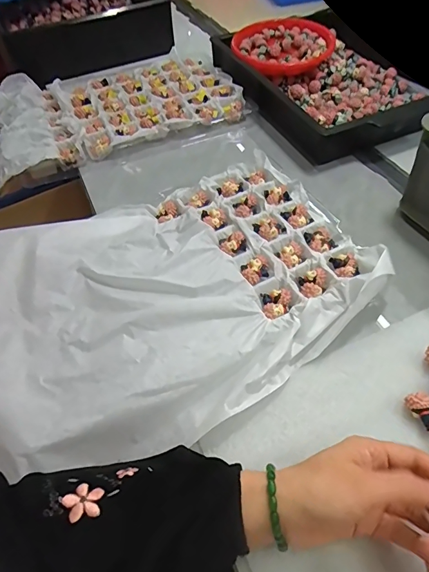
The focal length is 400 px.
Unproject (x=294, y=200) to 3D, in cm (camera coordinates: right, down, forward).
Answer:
(10.3, -10.9, 51.1)

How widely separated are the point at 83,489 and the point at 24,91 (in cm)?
68.9

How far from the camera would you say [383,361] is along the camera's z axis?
386 millimetres

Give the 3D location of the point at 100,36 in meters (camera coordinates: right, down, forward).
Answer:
(-0.234, -0.511, 0.816)

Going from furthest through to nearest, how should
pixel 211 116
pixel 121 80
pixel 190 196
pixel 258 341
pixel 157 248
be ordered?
pixel 121 80
pixel 211 116
pixel 190 196
pixel 157 248
pixel 258 341

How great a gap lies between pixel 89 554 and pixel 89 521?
0.02m

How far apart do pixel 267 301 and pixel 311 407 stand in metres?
0.12

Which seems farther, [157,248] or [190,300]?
[157,248]

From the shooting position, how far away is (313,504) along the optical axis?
0.25 metres

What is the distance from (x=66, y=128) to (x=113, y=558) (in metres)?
0.62

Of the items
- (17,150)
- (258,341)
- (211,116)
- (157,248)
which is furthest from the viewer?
(211,116)

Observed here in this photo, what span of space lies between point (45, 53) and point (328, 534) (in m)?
0.89

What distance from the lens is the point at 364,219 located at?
1.716 feet

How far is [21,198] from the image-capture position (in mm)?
651

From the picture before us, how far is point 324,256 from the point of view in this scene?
1.467 ft

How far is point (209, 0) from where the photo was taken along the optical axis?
3.758ft

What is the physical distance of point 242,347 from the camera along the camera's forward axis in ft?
1.24

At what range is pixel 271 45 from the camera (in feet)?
2.45

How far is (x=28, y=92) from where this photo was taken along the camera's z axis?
2.316ft

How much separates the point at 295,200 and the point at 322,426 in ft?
0.93

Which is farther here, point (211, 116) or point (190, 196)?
point (211, 116)

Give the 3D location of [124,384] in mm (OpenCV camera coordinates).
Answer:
(-81, 89, 360)

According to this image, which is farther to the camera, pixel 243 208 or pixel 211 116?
pixel 211 116
